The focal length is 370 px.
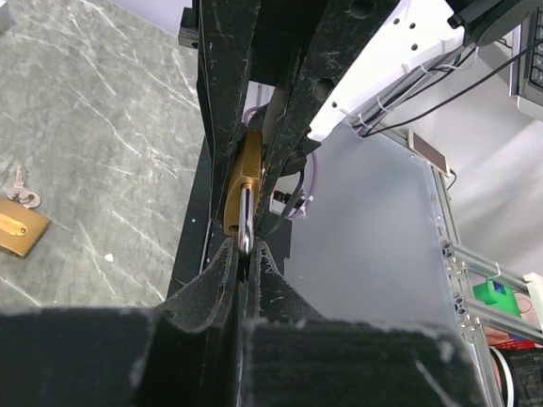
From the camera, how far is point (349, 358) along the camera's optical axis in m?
0.032

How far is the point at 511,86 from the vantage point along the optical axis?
0.525m

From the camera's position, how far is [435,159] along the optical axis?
949 millimetres

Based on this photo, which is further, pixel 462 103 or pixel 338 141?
pixel 462 103

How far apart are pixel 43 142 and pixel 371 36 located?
42.6 cm

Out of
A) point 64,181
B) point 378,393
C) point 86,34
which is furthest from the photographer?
point 86,34

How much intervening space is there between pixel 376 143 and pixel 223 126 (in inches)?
29.07

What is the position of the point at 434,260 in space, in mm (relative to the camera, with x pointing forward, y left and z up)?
(736, -324, -114)

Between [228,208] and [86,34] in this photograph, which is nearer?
[228,208]

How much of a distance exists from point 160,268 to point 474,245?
1.367 metres

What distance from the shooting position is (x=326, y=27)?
120mm

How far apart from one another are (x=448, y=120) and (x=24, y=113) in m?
0.900

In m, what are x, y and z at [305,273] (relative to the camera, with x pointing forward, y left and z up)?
(0.537, -0.049, -0.103)

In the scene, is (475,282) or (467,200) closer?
(475,282)

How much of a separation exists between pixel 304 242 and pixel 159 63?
367 millimetres

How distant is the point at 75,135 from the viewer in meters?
0.450

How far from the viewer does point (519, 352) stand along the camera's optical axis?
76.6 centimetres

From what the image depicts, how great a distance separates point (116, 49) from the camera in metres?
0.552

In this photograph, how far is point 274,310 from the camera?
0.079 m

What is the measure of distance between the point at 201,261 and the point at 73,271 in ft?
0.481

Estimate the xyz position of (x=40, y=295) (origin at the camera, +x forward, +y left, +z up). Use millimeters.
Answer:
(350, 224, -90)

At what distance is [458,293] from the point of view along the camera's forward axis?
0.719m

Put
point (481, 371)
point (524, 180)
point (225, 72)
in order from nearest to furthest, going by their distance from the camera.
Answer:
point (225, 72) → point (481, 371) → point (524, 180)
